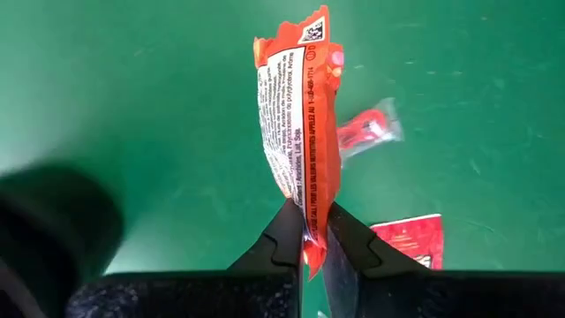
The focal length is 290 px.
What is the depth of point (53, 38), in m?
0.214
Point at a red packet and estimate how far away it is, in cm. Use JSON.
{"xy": [412, 234], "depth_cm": 26.7}
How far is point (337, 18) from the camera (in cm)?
21.5
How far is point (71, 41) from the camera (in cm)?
21.5
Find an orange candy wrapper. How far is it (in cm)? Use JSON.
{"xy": [298, 60], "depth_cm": 8.6}
